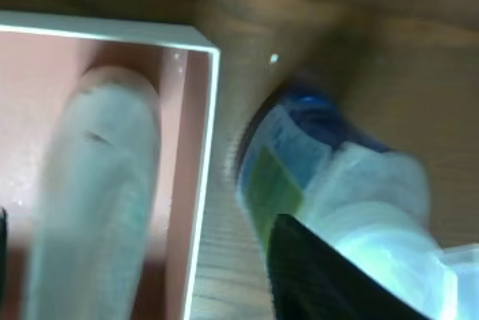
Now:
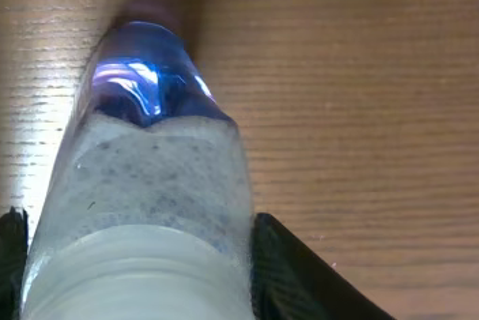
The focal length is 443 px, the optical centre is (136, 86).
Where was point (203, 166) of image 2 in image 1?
[412, 189]
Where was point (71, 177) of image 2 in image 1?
[343, 187]
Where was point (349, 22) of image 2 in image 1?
[452, 106]
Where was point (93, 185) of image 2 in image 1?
[360, 192]
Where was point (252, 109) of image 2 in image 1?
hidden
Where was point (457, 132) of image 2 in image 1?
out of view
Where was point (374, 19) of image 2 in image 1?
[470, 106]
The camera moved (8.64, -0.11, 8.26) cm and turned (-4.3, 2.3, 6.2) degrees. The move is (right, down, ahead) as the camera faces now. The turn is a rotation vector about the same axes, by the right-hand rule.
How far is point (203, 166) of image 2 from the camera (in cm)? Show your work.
Match in image 1: (412, 189)
Lens distortion: small
Corrected for the turn = (412, 189) rotated by (4.3, -2.3, -6.2) degrees = (392, 124)
Shift in x = 392 − 203 = 189 px
Pixels from centre = 392 − 136 = 256 px
Depth = (focal length × move right − pixels from centre × move ahead) / shift = (443 × 8.64 − 256 × 8.26) / 189 = (3827.52 − 2114.56) / 189 = 1712.96 / 189 = 9.1 cm
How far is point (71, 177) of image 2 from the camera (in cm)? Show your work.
Match in image 1: (343, 187)
Lens distortion: small
Corrected for the turn = (343, 187) rotated by (4.3, -2.3, -6.2) degrees = (327, 130)
Shift in x = 327 − 71 = 256 px
Pixels from centre = 327 − 136 = 191 px
Depth = (focal length × move right − pixels from centre × move ahead) / shift = (443 × 8.64 − 191 × 8.26) / 256 = (3827.52 − 1577.66) / 256 = 2249.86 / 256 = 8.8 cm
